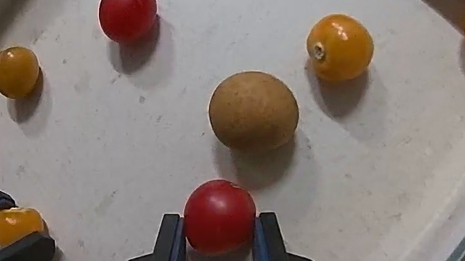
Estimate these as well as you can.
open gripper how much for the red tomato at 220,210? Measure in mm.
It measures about 22 millimeters.
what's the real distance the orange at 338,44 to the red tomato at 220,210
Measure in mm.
Around 61 millimeters.
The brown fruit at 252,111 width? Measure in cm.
Probably around 2.7 centimeters.
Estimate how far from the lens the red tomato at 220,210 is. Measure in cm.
The depth is 11.5 centimeters.
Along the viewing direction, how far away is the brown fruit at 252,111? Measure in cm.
About 11.3 centimeters from the camera.
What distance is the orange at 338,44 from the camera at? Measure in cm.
Estimated at 11.5 centimeters.
